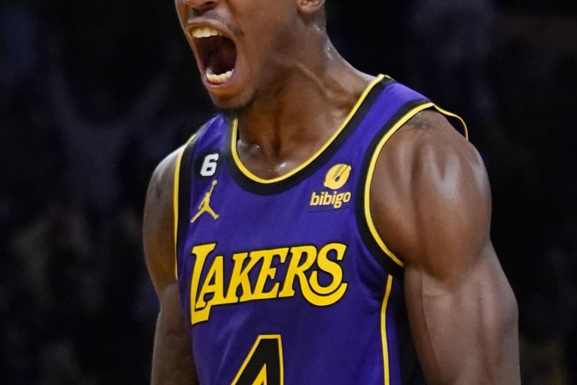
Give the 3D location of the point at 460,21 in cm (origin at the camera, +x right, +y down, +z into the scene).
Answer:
(131, -130, 3028)

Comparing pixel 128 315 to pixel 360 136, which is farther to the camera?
pixel 128 315

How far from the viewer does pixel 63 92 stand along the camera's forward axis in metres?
27.9

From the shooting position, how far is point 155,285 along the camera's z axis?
8189mm

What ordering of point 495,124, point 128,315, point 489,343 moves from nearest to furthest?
point 489,343 → point 128,315 → point 495,124

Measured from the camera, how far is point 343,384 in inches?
284

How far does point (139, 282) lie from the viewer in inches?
1003

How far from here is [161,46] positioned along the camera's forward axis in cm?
2923

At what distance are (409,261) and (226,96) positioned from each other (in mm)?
510

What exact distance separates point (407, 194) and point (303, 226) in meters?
0.26

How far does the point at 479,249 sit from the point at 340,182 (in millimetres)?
366

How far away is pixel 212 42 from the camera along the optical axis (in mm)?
7458

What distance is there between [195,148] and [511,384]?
1264mm

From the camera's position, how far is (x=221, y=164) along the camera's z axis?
7904 millimetres

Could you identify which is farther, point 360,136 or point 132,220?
point 132,220

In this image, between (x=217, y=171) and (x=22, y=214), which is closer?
(x=217, y=171)

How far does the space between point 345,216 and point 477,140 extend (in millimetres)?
22017

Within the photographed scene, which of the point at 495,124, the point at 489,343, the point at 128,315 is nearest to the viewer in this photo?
the point at 489,343

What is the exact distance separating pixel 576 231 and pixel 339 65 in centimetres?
2124

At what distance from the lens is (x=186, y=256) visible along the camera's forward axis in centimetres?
778

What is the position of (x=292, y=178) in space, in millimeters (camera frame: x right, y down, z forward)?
(8, -26, 7519)

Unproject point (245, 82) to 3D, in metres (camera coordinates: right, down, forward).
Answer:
(-0.08, -0.21, 7.41)

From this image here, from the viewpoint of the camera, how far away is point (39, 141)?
27154 millimetres
